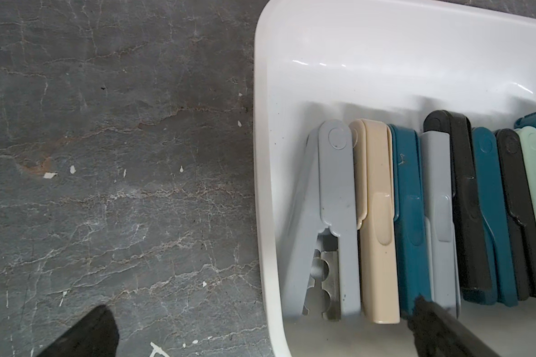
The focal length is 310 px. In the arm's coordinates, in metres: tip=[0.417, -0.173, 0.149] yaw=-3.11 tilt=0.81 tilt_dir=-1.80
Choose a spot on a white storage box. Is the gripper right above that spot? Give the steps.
White storage box: at (373, 51)
Going straight down, the gripper lands at: (217, 289)
Error right in the picture: about 0.127 m
Error up in the picture: about 0.186 m
Picture right, in the arm's axes = (cos(yaw), sin(yaw)) = (cos(-3.11), sin(-3.11)) = (-1.000, -0.032)
Picture up, in the arm's axes = (-sin(yaw), cos(yaw)) = (0.032, -1.000)
Move = error right * picture right + error up * picture up = 0.127 * (-1.000, -0.032) + 0.186 * (0.032, -1.000) = (-0.121, -0.190) m
Target = tip + move = (0.417, -0.173) + (-0.121, -0.190) = (0.296, -0.363) m
Distance to move = sqrt((-0.121)^2 + (-0.190)^2) = 0.225 m
Lined up (within 0.02 m)? 0.225 >= 0.02, so no
